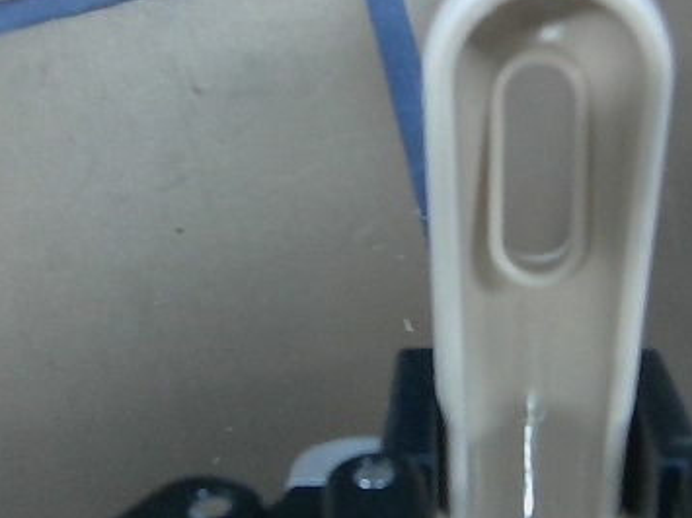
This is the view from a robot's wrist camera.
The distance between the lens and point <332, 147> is 251 millimeters.
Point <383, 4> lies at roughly 238 millimeters from the camera.
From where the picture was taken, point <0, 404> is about 294 millimeters away.
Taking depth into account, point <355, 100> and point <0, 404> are 144 millimeters apart.
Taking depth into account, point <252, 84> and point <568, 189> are 91 millimeters apart.
